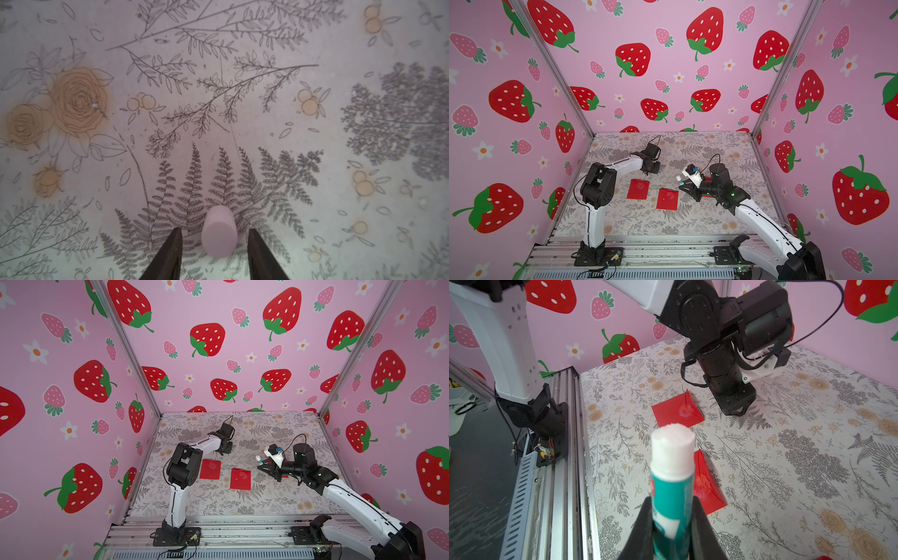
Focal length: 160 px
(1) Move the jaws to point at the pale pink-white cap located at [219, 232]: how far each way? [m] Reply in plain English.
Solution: 0.000 m right and 0.012 m up, then it's aligned.
